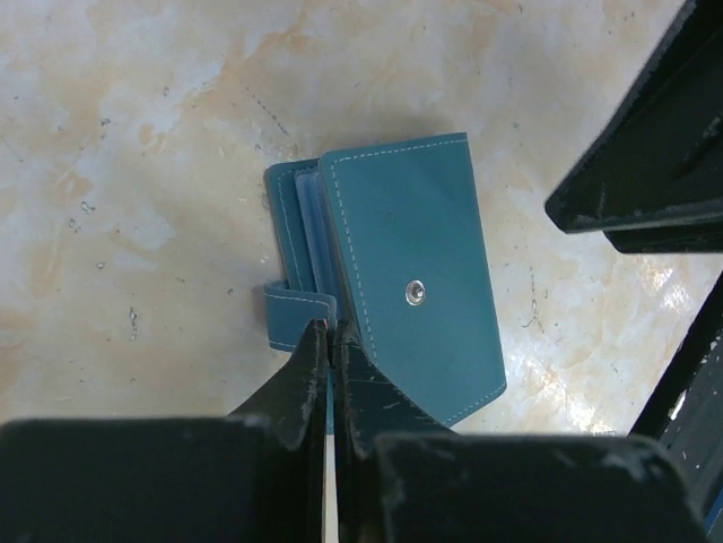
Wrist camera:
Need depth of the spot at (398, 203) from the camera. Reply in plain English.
Looks like 16.8 cm.
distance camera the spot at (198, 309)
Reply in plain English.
Around 16.8 cm.
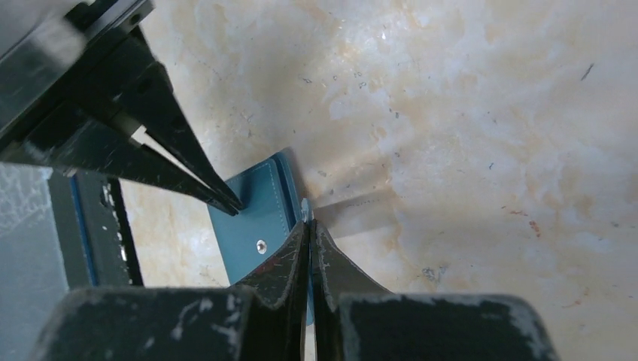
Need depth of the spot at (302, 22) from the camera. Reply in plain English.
Looks like 21.0 cm.
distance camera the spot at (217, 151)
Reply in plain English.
Around 25.3 cm.
